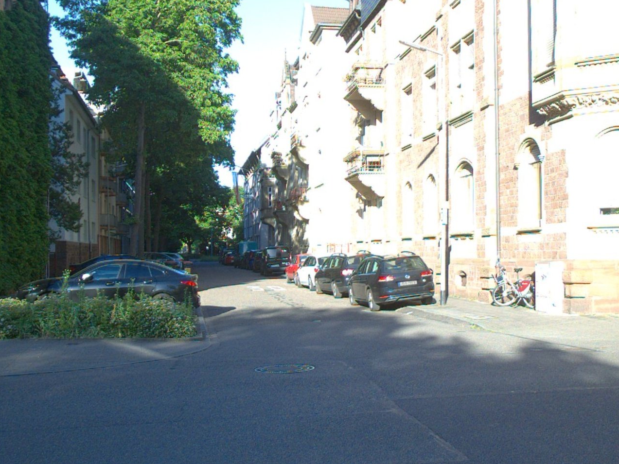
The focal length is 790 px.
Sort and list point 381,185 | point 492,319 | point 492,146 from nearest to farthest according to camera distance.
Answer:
point 492,319
point 492,146
point 381,185

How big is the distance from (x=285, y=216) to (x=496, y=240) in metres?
43.3

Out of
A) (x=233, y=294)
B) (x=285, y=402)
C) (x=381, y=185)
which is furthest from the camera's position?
(x=381, y=185)

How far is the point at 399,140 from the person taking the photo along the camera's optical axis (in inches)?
1251

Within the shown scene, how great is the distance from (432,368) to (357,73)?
2518 centimetres

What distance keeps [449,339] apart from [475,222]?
34.0 ft

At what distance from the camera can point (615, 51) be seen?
55.2 ft

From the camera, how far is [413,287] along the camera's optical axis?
68.8ft

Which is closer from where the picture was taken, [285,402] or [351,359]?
[285,402]

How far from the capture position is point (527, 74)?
19.8 metres

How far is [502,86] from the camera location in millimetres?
21442

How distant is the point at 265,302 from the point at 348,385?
55.1 feet

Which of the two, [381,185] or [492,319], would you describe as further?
[381,185]

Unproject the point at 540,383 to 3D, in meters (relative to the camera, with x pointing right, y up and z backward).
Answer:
(2.46, -1.54, -8.27)

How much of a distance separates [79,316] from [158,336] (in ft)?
5.16

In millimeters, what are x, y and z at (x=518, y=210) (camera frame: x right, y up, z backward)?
(5476, 548, -20432)

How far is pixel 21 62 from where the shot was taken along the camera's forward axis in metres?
29.6

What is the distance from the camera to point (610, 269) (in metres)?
16.8

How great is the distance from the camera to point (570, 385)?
26.9 feet

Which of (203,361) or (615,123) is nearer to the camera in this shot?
(203,361)

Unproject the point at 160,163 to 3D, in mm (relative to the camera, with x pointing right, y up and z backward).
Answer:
(-9939, 4400, -52909)

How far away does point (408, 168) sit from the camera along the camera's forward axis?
30490 millimetres

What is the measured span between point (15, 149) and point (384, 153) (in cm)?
1445
